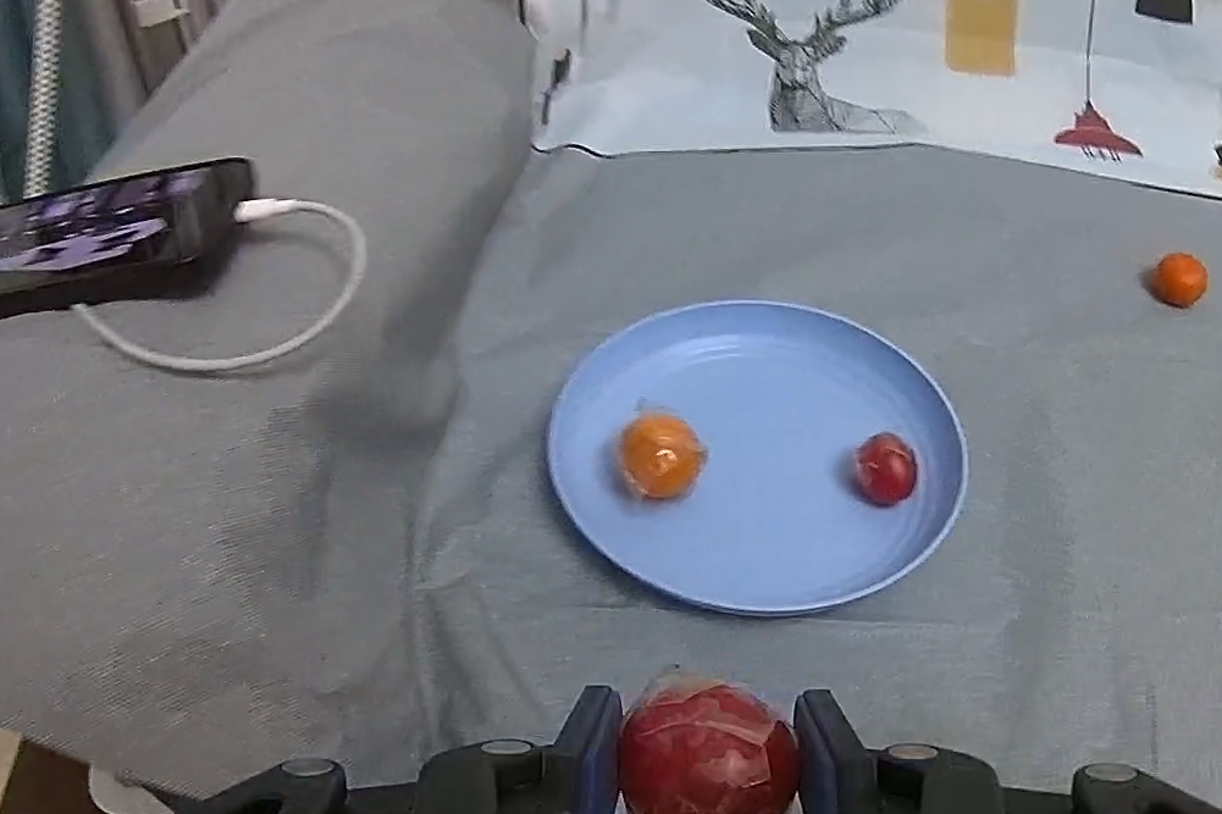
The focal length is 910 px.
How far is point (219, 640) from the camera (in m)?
0.240
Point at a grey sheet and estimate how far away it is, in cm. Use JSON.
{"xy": [1105, 529], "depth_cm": 42.6}
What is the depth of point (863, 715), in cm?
36.3
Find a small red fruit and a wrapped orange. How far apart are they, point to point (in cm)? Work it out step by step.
Small red fruit: pixel (884, 468), depth ~ 41.9 cm
Wrapped orange: pixel (663, 454), depth ~ 40.4 cm
Offset in the image plane ~ 10.2 cm
Depth offset = 41.9 - 40.4 = 1.5 cm
Straight-line distance = sqrt(offset in the image plane**2 + depth offset**2) = sqrt(10.2**2 + 1.5**2) = 10.3 cm
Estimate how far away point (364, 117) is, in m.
0.385
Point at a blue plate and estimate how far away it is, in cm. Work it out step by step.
Pixel: (757, 585)
Opposite edges: (545, 458), (967, 458)
Size in pixels = 967 - 545 = 422 px
Physical size ~ 20.0 cm
Distance from the camera = focal length * physical size / size in pixels = 910 * 20.0 / 422 = 43.1 cm
